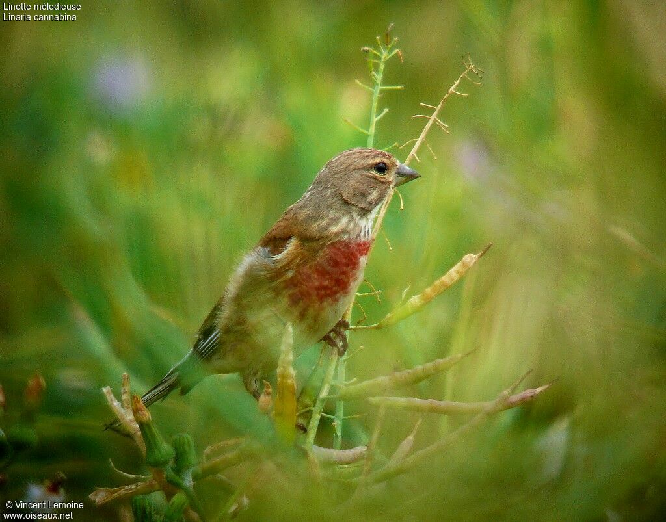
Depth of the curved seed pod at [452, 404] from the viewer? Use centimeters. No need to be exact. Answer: 33
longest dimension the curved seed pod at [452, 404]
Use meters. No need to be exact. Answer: 0.06
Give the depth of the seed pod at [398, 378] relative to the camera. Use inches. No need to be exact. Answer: 13
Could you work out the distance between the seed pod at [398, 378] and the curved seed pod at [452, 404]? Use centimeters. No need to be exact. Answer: 2
